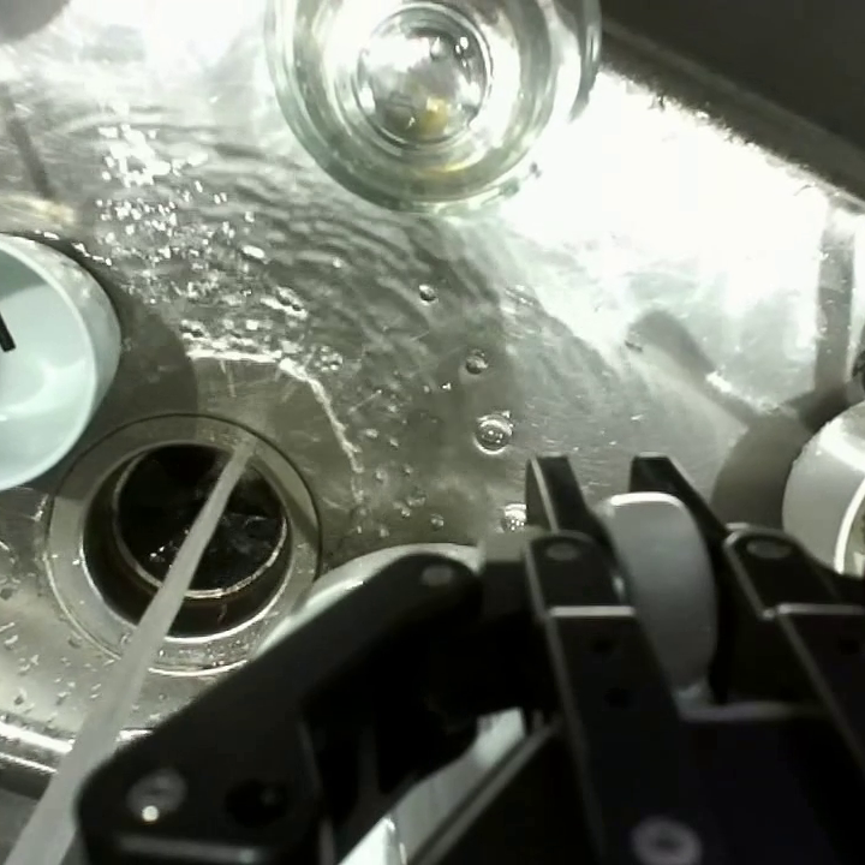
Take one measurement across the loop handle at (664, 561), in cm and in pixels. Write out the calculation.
True span ≈ 3.2 cm
Opposite edges: (639, 492), (707, 675)
Span in the image = √((707 - 639)² + (675 - 492)²) = 195 px
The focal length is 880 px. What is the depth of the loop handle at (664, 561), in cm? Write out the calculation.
Distance = focal length × true span / span in the image = 880 × 3.2 / 195 = 14.4 cm
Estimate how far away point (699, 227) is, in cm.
36.1
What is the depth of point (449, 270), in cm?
36.0
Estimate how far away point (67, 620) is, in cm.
37.7
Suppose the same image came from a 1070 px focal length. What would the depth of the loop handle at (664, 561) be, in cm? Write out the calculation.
Distance = focal length × true span / span in the image = 1070 × 3.2 / 195 = 17.6 cm
